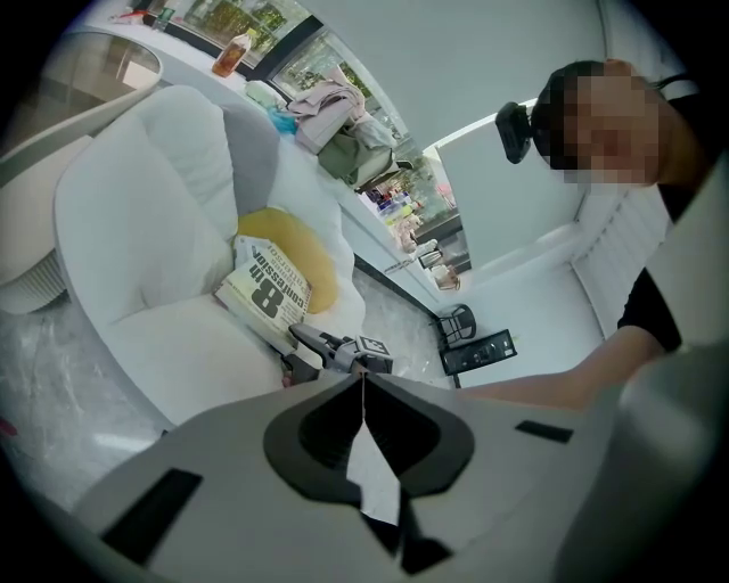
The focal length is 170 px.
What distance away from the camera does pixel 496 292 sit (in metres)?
2.458

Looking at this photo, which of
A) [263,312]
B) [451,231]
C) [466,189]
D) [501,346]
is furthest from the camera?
[501,346]

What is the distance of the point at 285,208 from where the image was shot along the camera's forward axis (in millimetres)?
563

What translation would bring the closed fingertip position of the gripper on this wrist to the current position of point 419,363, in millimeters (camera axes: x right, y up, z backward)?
(589, -714, -1598)

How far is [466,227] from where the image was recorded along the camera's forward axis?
4.379ft

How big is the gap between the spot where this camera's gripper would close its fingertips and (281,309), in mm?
267

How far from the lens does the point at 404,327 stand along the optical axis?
5.596ft

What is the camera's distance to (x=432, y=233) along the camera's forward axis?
1.536 metres

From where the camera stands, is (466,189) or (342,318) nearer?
(342,318)

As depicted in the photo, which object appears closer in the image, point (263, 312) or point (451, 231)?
point (263, 312)

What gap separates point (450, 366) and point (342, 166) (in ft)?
9.380

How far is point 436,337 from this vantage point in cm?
273.7

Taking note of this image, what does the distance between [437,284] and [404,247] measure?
1.141 m

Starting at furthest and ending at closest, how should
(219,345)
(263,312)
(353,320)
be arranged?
(353,320), (263,312), (219,345)

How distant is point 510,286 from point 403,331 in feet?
7.322

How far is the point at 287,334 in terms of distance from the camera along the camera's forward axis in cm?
29.1

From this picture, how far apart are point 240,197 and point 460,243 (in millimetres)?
2181

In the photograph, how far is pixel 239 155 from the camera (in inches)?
12.33

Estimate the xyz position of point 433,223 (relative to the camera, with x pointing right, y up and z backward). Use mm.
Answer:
(680, 669, -1546)

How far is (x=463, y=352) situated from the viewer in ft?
7.744

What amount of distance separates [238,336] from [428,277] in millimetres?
1743

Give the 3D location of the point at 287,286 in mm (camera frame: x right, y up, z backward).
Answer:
(-177, 13, -379)

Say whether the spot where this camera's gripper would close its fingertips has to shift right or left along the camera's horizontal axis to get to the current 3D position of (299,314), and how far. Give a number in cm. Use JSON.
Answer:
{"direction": "left", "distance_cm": 14.9}

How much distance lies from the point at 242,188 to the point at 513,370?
358.8 cm

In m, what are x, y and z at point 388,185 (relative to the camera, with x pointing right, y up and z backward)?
(0.213, 0.904, -1.302)

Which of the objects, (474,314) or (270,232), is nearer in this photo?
(270,232)

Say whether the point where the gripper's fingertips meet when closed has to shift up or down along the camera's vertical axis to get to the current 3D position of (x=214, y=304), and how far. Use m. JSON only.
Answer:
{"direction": "up", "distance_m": 0.034}
